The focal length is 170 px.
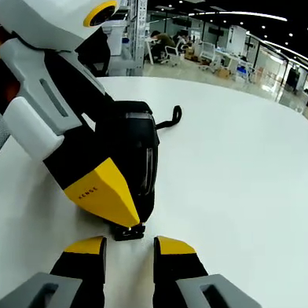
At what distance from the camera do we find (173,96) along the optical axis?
374mm

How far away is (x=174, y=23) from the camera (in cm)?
394.9

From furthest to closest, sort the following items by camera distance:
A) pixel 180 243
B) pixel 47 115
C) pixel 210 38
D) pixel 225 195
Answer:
pixel 210 38
pixel 225 195
pixel 180 243
pixel 47 115

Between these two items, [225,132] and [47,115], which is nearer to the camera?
[47,115]

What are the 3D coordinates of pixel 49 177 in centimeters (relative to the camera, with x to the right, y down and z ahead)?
(-12.0, 2.7, 16.4)

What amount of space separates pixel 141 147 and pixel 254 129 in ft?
1.066

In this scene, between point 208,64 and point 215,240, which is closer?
point 215,240

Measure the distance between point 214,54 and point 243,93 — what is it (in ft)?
12.878

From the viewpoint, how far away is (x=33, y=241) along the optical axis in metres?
0.104

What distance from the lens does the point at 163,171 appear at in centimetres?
19.2

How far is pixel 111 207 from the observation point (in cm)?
9.1

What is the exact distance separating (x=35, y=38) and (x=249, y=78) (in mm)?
5010

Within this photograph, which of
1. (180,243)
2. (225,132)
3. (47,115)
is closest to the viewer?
(47,115)

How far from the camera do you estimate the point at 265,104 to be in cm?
51.2

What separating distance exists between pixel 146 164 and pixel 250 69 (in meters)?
5.028

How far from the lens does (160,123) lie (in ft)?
0.839

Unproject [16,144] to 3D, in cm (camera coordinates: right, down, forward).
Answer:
(-20.8, -1.5, 19.2)

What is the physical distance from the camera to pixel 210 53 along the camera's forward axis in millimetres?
3516

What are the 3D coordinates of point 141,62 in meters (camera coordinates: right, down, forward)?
(-0.052, -0.500, 0.810)

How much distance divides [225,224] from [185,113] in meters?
0.221

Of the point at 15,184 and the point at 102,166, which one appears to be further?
the point at 15,184

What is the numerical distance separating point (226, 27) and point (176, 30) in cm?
164.6

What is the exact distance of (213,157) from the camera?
22.4cm
